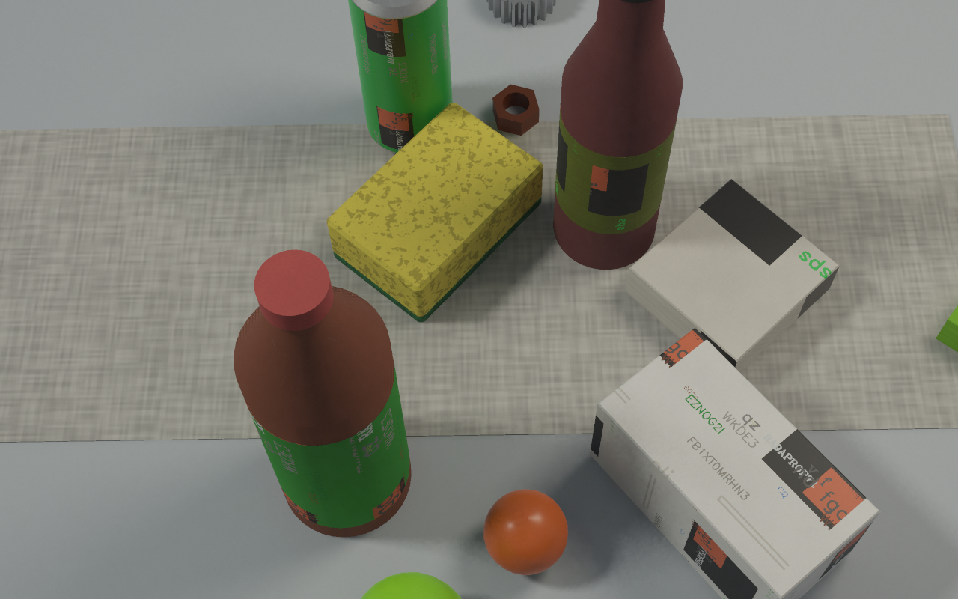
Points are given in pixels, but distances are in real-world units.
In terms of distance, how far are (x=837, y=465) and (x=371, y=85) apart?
0.331 meters

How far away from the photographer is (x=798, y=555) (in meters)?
0.630

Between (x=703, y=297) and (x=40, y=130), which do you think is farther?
(x=40, y=130)

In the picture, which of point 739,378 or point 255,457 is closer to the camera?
point 739,378

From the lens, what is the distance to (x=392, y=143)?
809 millimetres

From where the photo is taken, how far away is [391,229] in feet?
2.462

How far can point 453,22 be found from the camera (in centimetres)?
87.1

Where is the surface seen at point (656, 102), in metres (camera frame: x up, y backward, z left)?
(0.095, -0.654, -0.086)

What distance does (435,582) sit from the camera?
2.139 ft

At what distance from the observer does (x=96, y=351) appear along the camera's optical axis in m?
0.763

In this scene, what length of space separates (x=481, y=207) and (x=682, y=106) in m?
0.163

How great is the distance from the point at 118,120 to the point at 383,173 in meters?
0.187

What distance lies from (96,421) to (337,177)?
20.1 centimetres

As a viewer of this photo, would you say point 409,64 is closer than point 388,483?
No

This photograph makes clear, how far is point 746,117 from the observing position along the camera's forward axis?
2.730 feet

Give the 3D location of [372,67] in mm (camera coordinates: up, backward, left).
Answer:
(128, -751, 59)

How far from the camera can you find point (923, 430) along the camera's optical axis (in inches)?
28.87

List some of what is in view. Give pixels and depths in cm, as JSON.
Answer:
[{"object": "bottle", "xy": [324, 397], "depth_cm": 57.0}, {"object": "box", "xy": [727, 475], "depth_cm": 64.9}]
